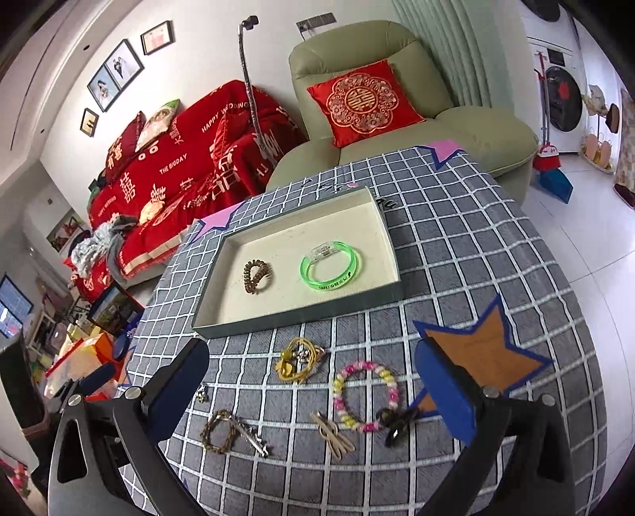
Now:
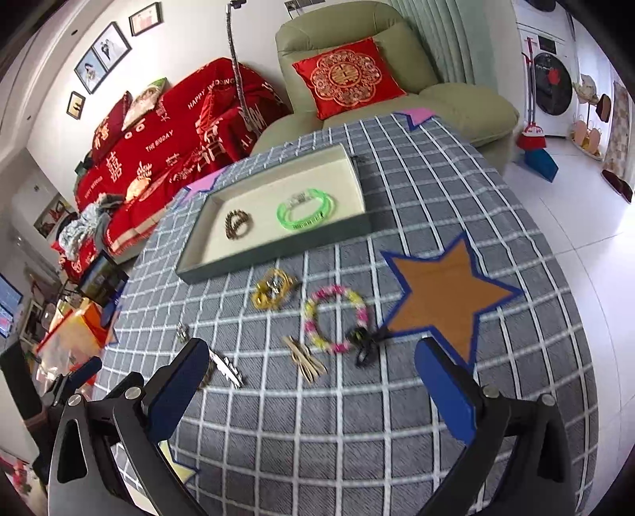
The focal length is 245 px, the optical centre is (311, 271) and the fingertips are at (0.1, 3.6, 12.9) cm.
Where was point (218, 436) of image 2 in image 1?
[242, 499]
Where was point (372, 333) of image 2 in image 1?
[403, 413]
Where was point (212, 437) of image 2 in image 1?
[236, 499]
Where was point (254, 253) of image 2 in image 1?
[277, 317]
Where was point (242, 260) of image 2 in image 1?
[264, 322]
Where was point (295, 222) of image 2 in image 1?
[320, 282]
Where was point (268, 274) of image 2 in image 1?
[293, 342]
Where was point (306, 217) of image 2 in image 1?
[333, 278]
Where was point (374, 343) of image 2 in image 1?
[404, 425]
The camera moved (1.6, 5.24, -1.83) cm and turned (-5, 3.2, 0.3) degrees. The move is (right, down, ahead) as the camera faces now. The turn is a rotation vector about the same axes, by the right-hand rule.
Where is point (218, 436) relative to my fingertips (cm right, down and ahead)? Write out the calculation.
Match in image 1: (242, 499)
Lens distortion: too large to triangulate
Estimated depth: about 19.8 cm
Right of the camera: about -9.6 cm
Down from the camera: about 17.2 cm
Offset = (right, down, depth) - fingertips = (-9.6, 17.2, 19.8) - (0.1, 3.6, 12.9) = (-9.7, 13.6, 6.9) cm
Between the fingers? no
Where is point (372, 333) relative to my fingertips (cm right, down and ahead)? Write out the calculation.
Match in image 1: (403, 413)
Lens distortion: too large to triangulate
Estimated depth: about 21.2 cm
Right of the camera: about 5.6 cm
Down from the camera: about 5.6 cm
Offset = (right, down, depth) - fingertips = (5.6, 5.6, 21.2) - (0.1, 3.6, 12.9) = (5.5, 2.0, 8.3) cm
Between the fingers? no
